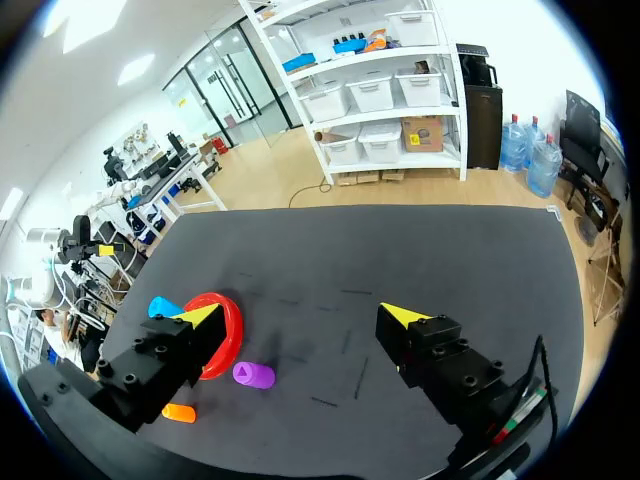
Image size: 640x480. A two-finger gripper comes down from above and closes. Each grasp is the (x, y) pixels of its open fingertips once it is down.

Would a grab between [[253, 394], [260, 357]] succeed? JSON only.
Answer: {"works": true}

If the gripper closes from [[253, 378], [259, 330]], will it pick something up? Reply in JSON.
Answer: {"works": false, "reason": "finger_hits_object"}

